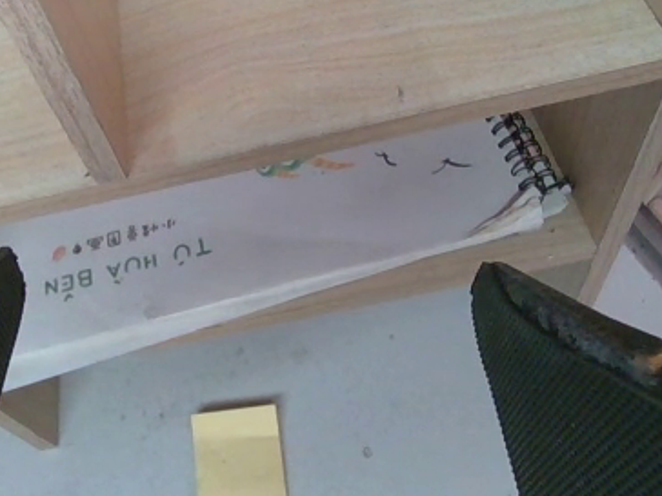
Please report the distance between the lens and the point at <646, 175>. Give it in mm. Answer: 295 millimetres
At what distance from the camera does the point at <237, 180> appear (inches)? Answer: 14.2 inches
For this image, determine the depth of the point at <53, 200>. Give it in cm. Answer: 23.5 centimetres
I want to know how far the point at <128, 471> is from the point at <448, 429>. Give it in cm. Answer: 19.2 centimetres
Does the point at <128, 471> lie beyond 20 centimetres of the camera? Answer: Yes
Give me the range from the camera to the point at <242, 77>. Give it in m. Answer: 0.247 metres
